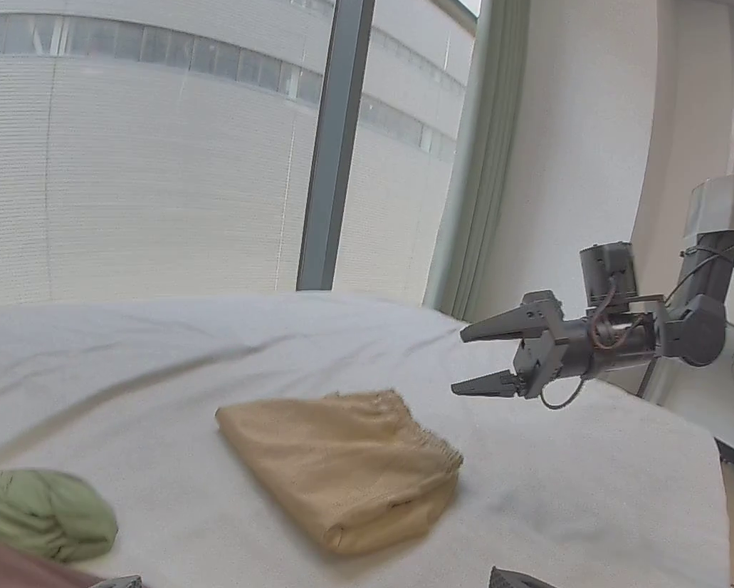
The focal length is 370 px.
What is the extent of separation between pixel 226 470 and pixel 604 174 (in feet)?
7.259

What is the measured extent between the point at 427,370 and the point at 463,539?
0.493m

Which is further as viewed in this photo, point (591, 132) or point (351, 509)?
point (591, 132)

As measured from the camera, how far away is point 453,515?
1.194ft

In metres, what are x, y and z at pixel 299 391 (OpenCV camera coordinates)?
(-0.109, 0.157, 0.578)

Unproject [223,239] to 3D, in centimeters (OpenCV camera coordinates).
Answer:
(-53.5, -22.6, 136.2)

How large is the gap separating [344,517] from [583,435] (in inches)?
22.90

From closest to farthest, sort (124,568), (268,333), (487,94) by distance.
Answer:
(124,568) < (268,333) < (487,94)

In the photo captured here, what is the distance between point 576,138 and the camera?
75.28 inches

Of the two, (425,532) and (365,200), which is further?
(365,200)

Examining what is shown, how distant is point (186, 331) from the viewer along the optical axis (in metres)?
0.777

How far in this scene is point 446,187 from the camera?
2044 mm

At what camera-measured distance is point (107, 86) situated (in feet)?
3.136

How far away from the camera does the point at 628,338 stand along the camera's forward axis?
1.150 feet

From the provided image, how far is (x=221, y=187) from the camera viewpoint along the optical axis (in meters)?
1.316

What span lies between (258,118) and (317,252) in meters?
0.588

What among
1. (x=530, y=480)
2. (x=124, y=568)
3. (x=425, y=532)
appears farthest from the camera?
(x=530, y=480)

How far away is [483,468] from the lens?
46.9 cm

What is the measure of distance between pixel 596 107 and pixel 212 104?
189.2 centimetres

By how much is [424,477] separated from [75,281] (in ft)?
3.932

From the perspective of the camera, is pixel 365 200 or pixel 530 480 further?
pixel 365 200

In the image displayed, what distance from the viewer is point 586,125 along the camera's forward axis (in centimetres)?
187.3

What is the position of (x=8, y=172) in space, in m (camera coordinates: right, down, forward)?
(-1.001, -0.437, 0.782)
